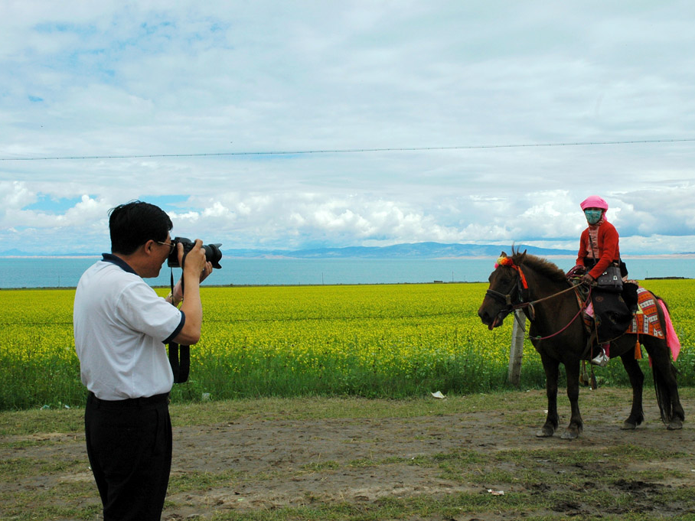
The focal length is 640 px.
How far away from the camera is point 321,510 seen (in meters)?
4.77

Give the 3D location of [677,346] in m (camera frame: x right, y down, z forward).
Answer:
(4.20, 1.09, 8.18)

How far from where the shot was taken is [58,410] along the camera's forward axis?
29.5 ft

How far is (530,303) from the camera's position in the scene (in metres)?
7.38

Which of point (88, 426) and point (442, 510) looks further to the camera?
point (442, 510)

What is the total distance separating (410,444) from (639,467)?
2.23 m

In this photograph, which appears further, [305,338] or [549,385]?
[305,338]

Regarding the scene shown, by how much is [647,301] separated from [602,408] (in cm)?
187

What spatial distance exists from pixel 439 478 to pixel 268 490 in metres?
1.49

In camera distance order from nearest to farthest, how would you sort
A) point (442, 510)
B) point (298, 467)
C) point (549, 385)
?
point (442, 510), point (298, 467), point (549, 385)

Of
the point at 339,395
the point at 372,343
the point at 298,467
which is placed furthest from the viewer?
the point at 372,343

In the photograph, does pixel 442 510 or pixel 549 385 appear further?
pixel 549 385

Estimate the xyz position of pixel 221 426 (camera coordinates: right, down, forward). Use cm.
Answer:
(-158, 208, 796)

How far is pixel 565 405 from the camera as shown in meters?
9.35

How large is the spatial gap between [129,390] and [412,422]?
5762mm

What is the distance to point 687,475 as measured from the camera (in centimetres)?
570

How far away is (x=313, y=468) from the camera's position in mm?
5965

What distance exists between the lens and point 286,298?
138ft

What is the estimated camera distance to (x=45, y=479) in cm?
569

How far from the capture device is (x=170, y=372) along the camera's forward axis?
301cm

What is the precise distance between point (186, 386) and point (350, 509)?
584 centimetres

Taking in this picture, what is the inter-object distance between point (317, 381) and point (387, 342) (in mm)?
4739

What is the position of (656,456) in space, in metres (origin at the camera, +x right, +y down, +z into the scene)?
(3.07, 1.95, 6.39)
